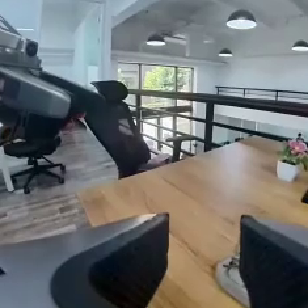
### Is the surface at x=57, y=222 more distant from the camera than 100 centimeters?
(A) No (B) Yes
B

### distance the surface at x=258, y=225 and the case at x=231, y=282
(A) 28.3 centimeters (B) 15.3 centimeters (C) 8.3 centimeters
A

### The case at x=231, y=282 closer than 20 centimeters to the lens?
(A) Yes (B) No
B

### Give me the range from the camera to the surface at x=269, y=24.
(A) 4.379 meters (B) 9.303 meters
A

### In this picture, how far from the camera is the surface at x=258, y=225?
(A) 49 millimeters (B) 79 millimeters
B

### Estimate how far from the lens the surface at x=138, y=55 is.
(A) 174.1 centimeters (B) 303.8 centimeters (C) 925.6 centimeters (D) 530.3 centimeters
D

